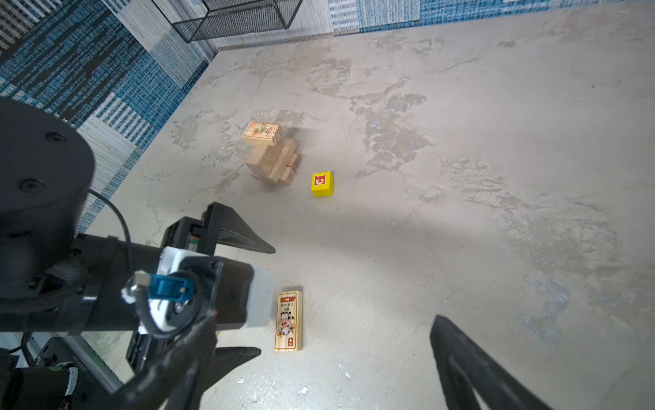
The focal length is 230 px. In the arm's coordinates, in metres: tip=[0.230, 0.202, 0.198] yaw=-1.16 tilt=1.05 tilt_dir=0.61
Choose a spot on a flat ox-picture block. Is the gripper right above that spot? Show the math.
Flat ox-picture block: at (289, 322)
Spot straight below the gripper: (378, 345)
Offset right in the picture ≈ -0.099 m
Offset up in the picture ≈ 0.023 m
Picture right, in the arm's axes = (cos(yaw), sin(yaw)) = (cos(-1.16), sin(-1.16)) = (0.399, -0.917)
Picture up, in the arm's axes = (-sin(yaw), cos(yaw)) = (0.917, 0.399)
Move = offset right * picture right + offset up * picture up = -0.099 * (0.399, -0.917) + 0.023 * (0.917, 0.399) = (-0.018, 0.100) m
New position = tip + move = (0.230, 0.202) + (-0.018, 0.100) = (0.212, 0.302) m
Distance to move = sqrt((-0.018)^2 + 0.100^2) = 0.102 m
Lined up (within 0.02 m)? 0.102 >= 0.02, so no
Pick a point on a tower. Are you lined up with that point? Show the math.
Tower: at (273, 159)
Spot straight below the gripper: (378, 345)
Offset right in the picture ≈ -0.128 m
Offset up in the picture ≈ 0.240 m
Picture right, in the arm's axes = (cos(yaw), sin(yaw)) = (cos(-1.16), sin(-1.16)) = (0.399, -0.917)
Picture up, in the arm's axes = (-sin(yaw), cos(yaw)) = (0.917, 0.399)
Move = offset right * picture right + offset up * picture up = -0.128 * (0.399, -0.917) + 0.240 * (0.917, 0.399) = (0.169, 0.213) m
New position = tip + move = (0.230, 0.202) + (0.169, 0.213) = (0.399, 0.415) m
Distance to move = sqrt(0.169^2 + 0.213^2) = 0.272 m
Lined up (within 0.02 m)? 0.272 >= 0.02, so no
